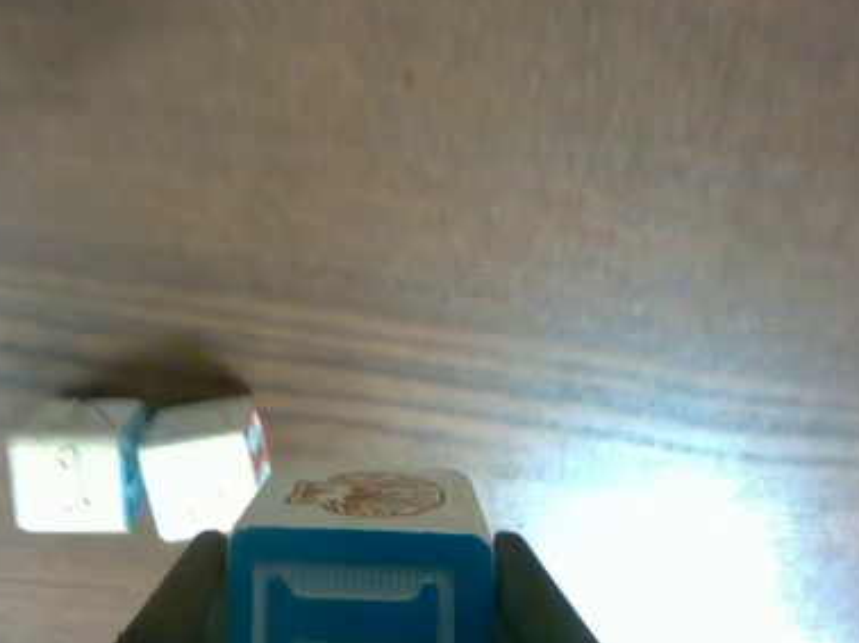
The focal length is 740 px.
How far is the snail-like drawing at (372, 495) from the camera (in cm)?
9.2
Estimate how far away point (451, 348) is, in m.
0.229
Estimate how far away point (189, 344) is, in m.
0.227
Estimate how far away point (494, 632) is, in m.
0.080
